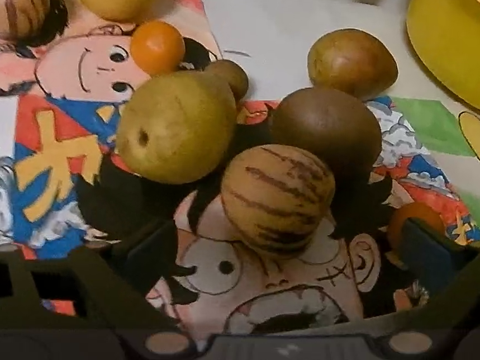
1. In image terms, which way, right or left, should the gripper shift to go from the green pear at [172, 128] over to the brown pear at [350, 64]?
Right
2. Turn the image a quarter turn counterclockwise. Which of the brown kiwi-like fruit at [325, 131] or the brown pear at [350, 64] would then be further left?
The brown pear
3. To slide the brown pear at [350, 64] away from the green pear at [172, 128], which way do I push it, left or right, from the camera's view?
Right
4. First claim: the brown pear at [350, 64] is not nearer the camera than the green pear at [172, 128]. Second claim: the green pear at [172, 128] is not nearer the camera than the brown pear at [350, 64]. Which is accurate, the first claim or the second claim?
The first claim
5. If y increases upward from the bottom of the image, is the y of the green pear at [172, 128] minus the y of the brown pear at [350, 64] positive or negative?
Negative
6. Suppose a laser rangefinder on the camera measures both. Which reflection returns later, the brown pear at [350, 64] or the striped melon at [278, 198]?
The brown pear
